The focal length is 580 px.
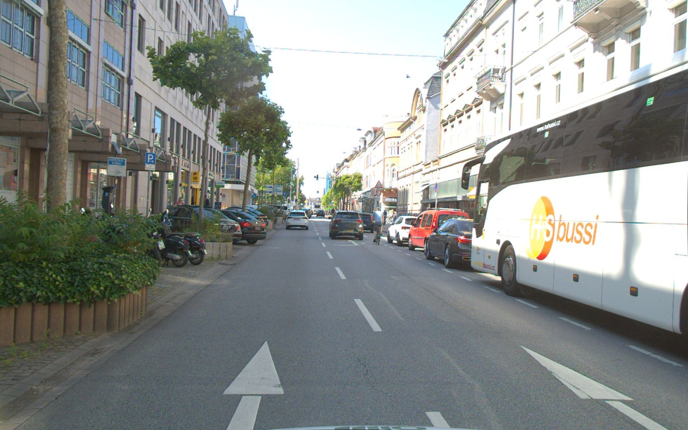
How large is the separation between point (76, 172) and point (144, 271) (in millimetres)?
23413

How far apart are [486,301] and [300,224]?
34.4 metres

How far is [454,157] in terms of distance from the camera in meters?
48.3

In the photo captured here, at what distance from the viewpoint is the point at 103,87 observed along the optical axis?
30.7 meters

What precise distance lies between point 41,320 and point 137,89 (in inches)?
1351

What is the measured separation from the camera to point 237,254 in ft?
67.8

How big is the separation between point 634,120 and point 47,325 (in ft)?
25.8

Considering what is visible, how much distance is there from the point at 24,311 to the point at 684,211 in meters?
7.47

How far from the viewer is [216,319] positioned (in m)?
8.37

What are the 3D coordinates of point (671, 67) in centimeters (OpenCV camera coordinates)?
(402, -172, 723)

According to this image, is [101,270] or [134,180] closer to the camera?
[101,270]

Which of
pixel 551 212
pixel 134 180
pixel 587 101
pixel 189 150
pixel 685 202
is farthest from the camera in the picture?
pixel 189 150

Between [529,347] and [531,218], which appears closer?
[529,347]

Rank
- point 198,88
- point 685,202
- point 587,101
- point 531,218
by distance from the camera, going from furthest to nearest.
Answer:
point 198,88 > point 531,218 > point 587,101 > point 685,202

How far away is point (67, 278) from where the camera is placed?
6.64m

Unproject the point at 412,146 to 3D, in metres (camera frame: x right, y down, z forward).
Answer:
(7.35, -7.30, 67.74)

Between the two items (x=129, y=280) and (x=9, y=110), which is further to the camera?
(x=9, y=110)

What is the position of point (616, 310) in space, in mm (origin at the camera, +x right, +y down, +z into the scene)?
(3661, 1289, 7947)

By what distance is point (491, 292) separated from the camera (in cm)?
1226

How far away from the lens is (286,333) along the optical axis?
7.43 m

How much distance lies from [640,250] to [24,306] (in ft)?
24.2

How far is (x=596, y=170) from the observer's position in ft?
28.3

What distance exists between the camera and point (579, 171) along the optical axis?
362 inches
